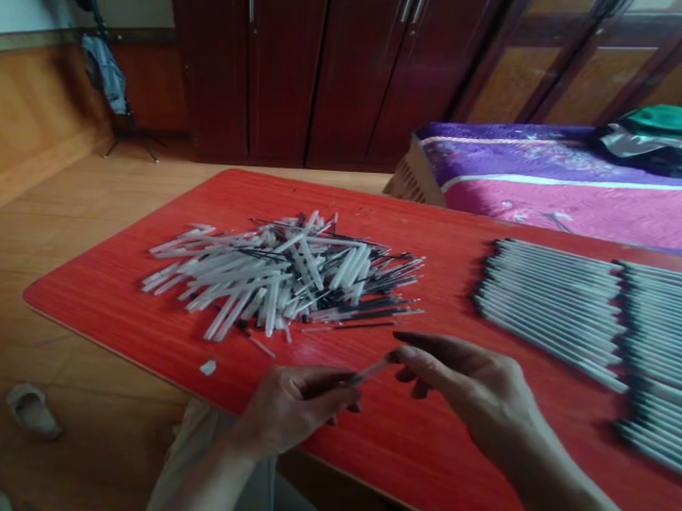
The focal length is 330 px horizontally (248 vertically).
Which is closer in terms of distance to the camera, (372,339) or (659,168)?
(372,339)

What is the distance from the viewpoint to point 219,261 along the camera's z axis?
1.471ft

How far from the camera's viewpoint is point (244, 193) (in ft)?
2.102

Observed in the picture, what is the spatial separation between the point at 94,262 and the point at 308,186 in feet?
1.473

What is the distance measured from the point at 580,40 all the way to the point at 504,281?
1.762 metres

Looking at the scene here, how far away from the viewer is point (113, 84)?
1469mm

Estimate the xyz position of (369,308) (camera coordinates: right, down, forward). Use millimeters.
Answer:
(31, 87, 451)

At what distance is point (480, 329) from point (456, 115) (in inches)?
72.80

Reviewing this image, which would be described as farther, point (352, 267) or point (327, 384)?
point (352, 267)

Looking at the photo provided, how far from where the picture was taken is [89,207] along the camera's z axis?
61.03 inches

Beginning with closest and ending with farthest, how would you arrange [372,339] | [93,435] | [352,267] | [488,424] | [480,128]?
[488,424], [372,339], [352,267], [93,435], [480,128]

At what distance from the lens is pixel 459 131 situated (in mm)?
1503

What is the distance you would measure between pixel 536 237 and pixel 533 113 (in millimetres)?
1616

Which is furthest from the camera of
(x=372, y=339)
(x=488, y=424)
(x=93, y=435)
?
(x=93, y=435)

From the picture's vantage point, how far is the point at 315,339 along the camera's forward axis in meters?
0.399

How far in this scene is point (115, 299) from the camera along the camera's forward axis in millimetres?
385

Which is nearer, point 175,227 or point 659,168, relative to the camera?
point 175,227

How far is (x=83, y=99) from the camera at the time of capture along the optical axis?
1661 millimetres

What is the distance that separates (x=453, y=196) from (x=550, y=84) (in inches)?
42.52

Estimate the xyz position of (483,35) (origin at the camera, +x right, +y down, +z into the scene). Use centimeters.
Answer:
(59.7, -126.3, 150.0)

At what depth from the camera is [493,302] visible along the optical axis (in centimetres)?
49.3

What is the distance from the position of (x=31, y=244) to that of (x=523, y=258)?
6.310 ft

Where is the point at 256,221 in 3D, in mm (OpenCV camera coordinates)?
(-148, -80, 558)
